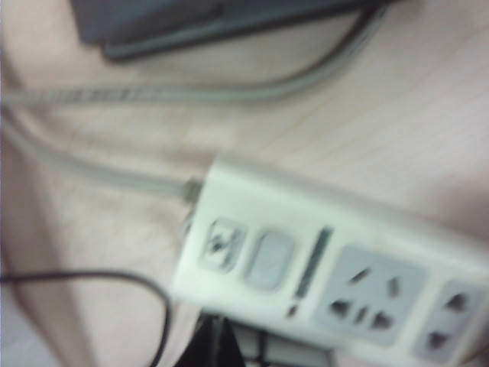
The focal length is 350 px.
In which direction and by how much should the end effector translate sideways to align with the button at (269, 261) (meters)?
right 0.016 meters

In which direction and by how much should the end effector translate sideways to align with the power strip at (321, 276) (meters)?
right 0.035 meters

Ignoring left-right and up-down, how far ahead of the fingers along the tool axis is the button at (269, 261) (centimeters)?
around 3.4 centimeters

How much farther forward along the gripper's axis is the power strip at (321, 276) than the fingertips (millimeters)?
around 32 millimeters

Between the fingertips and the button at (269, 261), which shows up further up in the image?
the button at (269, 261)

